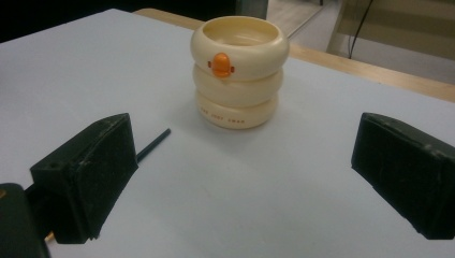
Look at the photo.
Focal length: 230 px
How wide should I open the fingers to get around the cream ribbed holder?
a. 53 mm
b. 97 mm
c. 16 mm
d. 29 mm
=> b. 97 mm
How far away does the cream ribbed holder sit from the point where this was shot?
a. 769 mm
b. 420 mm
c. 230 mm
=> c. 230 mm
